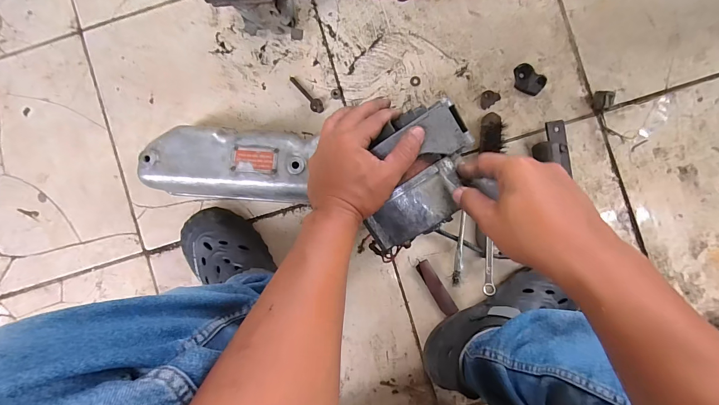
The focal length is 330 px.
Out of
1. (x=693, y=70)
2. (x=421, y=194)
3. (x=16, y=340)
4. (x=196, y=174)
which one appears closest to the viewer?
(x=16, y=340)

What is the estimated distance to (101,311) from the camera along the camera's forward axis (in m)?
0.230

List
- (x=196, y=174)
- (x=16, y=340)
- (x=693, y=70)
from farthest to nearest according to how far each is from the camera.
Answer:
(x=693, y=70) → (x=196, y=174) → (x=16, y=340)

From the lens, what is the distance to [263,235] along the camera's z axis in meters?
0.564

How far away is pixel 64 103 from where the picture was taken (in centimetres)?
56.2

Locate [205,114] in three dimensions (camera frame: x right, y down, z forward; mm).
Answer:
(-266, -152, 565)

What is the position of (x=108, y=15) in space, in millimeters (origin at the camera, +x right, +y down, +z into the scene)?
(-431, -321, 563)

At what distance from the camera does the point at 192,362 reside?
0.200m

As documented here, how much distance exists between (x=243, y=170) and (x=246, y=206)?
0.105 meters

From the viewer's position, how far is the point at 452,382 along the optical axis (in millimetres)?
485

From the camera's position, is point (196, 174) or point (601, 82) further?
point (601, 82)

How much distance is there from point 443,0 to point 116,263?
0.727 metres

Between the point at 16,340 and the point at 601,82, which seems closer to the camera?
the point at 16,340

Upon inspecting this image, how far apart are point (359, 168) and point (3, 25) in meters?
0.720

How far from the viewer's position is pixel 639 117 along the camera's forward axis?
0.551 m

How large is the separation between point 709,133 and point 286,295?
73.5cm

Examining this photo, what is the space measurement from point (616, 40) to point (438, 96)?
1.004 feet

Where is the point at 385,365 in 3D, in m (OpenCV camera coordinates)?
(0.044, 0.278, 0.558)

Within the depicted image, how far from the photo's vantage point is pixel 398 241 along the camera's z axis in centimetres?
35.9

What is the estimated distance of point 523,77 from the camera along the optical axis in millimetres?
553

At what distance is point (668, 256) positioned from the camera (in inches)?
21.50

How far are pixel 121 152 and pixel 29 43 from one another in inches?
9.66

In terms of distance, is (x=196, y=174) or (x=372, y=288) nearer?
(x=196, y=174)
